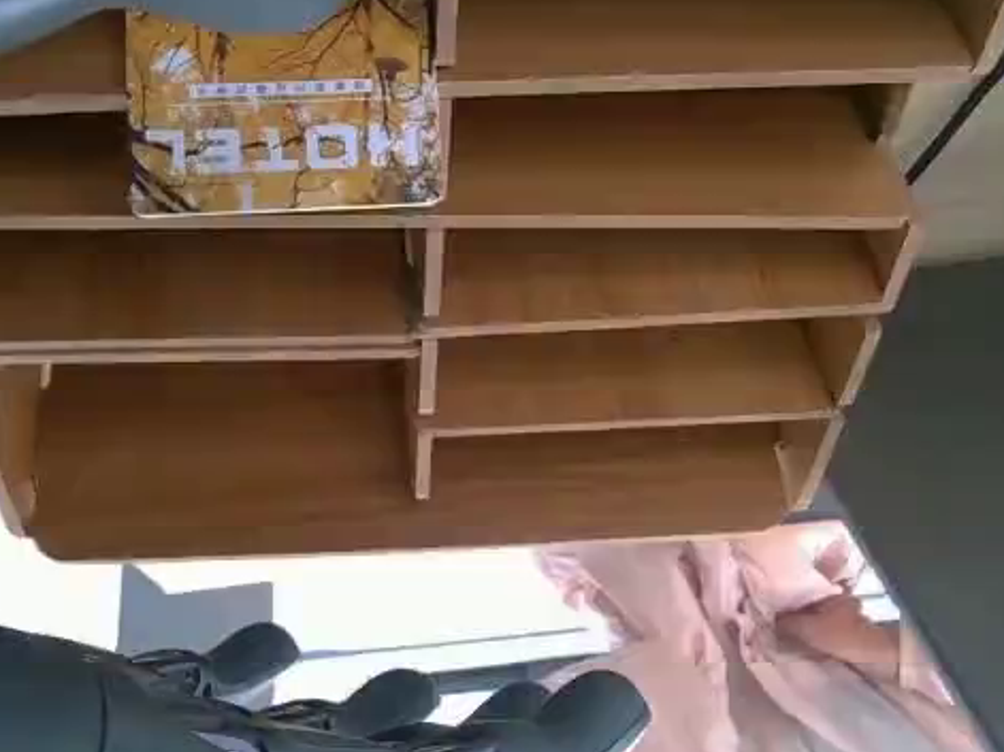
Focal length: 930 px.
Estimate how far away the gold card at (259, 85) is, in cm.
16.1
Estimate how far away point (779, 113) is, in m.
0.201
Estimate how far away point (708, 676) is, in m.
0.868
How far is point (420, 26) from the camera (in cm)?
16.4
